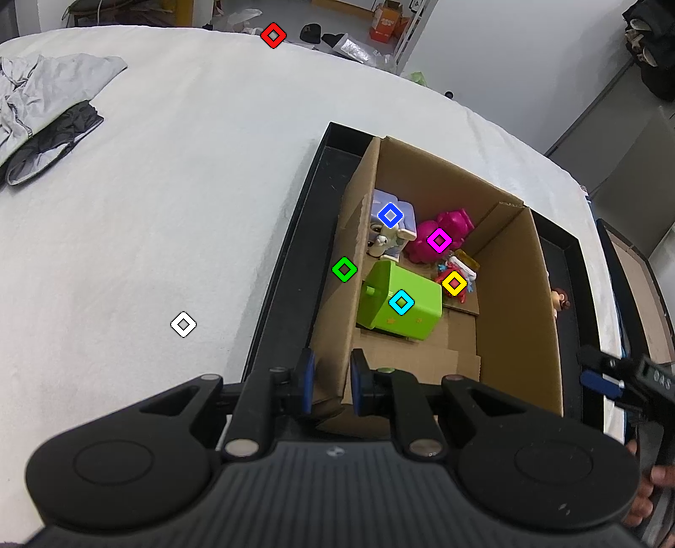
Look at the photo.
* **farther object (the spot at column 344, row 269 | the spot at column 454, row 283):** The spot at column 454, row 283
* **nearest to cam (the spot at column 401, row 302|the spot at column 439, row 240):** The spot at column 401, row 302
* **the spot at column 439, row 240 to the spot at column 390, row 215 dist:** 1.9 inches
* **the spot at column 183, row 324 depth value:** 8.4 inches
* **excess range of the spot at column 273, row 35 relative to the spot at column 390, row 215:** 39.0 inches
